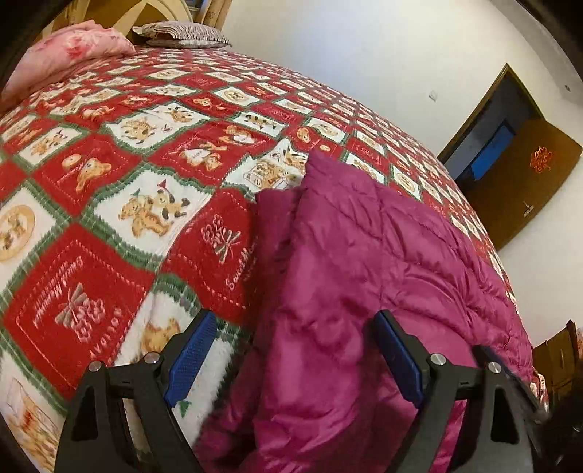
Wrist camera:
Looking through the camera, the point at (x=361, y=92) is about 161.0 centimetres away.
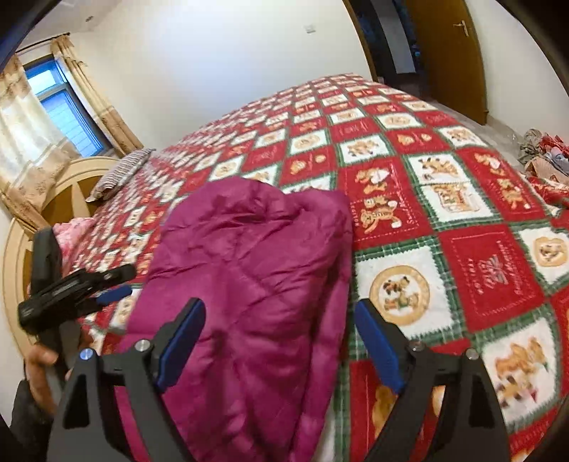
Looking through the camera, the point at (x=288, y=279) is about 13.8 centimetres away.
